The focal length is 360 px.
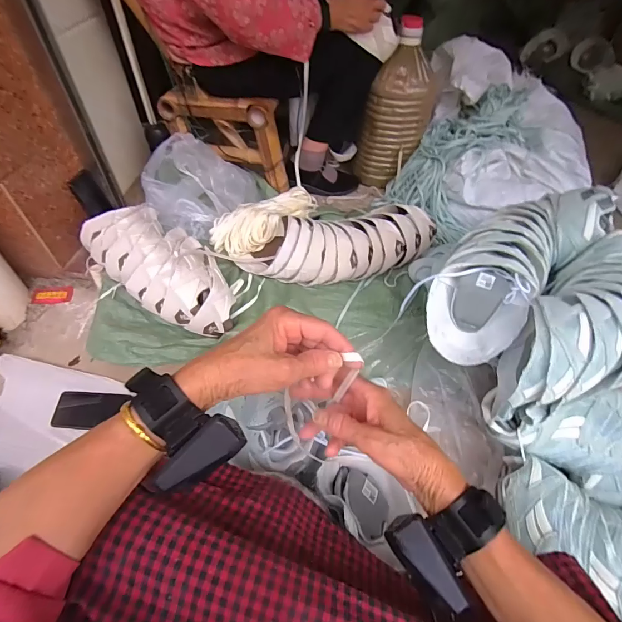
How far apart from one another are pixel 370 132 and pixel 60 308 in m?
0.95

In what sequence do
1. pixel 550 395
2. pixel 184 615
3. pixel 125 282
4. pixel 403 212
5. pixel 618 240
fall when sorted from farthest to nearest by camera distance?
pixel 403 212 → pixel 125 282 → pixel 618 240 → pixel 550 395 → pixel 184 615

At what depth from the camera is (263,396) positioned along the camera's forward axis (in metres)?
0.47

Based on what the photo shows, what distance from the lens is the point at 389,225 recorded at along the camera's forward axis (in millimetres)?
856

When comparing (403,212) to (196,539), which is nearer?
(196,539)

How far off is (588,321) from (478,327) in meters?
0.16

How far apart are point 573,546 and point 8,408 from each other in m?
1.06

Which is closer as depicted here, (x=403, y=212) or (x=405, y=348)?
(x=405, y=348)

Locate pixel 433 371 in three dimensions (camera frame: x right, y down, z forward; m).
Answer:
(0.259, 0.128, 0.765)

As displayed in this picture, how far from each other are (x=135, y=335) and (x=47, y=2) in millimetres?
684

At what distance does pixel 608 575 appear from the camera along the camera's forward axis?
1.625 ft

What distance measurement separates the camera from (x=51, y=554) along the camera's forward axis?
0.24m

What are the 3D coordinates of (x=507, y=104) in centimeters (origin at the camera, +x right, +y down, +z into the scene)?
(55.1, -57.8, 101.3)

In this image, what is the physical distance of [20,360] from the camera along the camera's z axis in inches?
30.61

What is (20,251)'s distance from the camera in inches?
35.91

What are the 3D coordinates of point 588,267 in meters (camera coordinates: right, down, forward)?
(0.463, -0.072, 0.599)

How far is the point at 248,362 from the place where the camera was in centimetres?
28.9

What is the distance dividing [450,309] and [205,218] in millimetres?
656

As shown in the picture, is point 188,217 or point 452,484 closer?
point 452,484

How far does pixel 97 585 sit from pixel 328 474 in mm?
327

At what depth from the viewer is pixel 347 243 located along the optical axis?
831 millimetres

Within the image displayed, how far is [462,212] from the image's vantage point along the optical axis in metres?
1.02

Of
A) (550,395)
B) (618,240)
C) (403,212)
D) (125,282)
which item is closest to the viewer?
(550,395)
